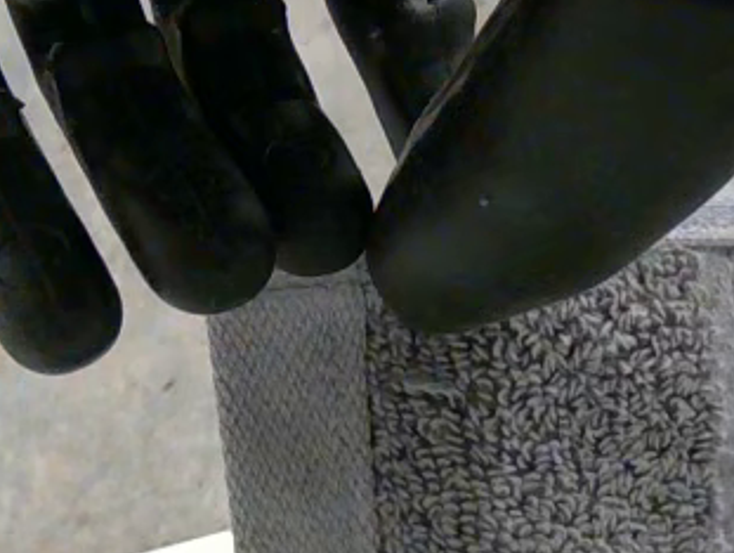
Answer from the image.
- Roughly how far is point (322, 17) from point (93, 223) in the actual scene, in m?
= 0.199
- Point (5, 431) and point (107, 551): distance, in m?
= 0.097
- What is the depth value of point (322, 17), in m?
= 0.613
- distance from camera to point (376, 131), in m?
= 0.629
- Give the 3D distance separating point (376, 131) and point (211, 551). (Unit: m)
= 0.293
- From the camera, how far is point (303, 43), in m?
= 0.609
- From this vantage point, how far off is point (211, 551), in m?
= 0.552
